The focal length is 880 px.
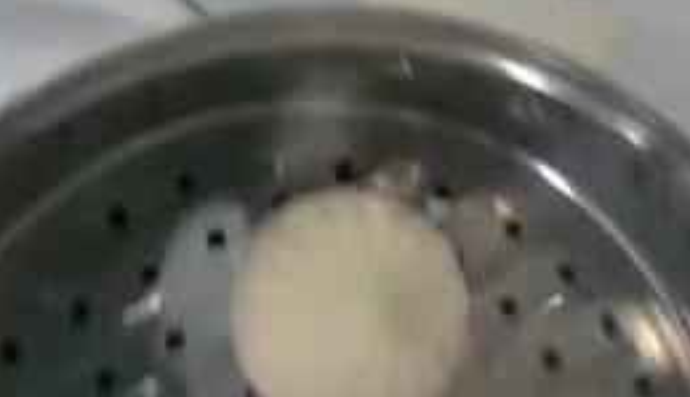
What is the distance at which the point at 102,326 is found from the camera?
11.27 inches

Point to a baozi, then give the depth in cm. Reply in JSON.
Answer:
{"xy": [345, 315], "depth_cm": 24.8}

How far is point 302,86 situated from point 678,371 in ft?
0.51

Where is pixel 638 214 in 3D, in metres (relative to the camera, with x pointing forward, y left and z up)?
(0.275, -0.093, -0.005)

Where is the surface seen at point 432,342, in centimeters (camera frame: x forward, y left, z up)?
(25.5, -2.6, -4.2)

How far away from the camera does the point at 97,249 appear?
0.29 meters

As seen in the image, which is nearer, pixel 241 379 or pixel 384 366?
pixel 384 366

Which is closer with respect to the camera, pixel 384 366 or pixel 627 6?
pixel 384 366

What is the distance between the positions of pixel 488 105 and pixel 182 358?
12.8 cm

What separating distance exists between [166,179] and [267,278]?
0.198ft

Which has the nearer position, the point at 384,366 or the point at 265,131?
the point at 384,366

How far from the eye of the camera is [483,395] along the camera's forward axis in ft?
0.97

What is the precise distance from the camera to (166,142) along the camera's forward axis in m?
0.29

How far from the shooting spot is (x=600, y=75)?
24.7 centimetres

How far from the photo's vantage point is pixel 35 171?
0.25 metres

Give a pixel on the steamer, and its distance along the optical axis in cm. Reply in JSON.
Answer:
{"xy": [384, 38], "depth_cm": 24.5}

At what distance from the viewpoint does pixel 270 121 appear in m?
0.30

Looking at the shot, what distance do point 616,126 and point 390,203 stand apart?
7.1 cm

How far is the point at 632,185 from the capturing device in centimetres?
26.6
